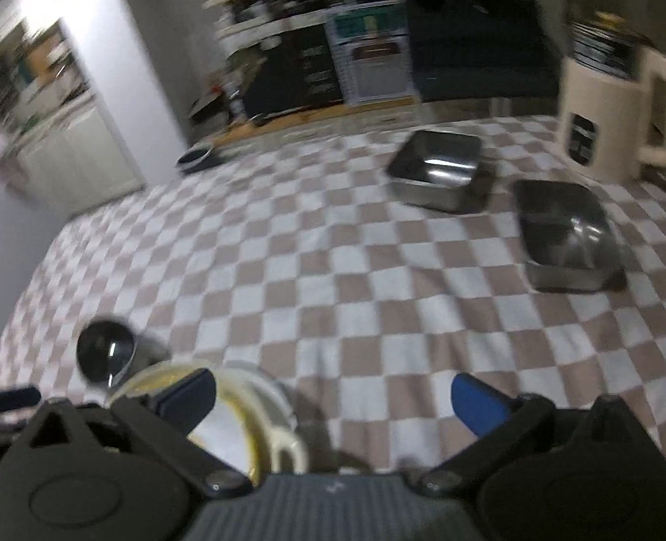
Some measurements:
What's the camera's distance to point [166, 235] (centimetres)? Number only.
49.7
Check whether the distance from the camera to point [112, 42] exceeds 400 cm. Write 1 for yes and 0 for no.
0
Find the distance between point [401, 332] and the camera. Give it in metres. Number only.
0.301
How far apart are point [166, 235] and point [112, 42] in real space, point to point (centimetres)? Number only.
193.9
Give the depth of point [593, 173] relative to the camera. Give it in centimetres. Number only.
38.3
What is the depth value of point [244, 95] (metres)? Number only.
1.976
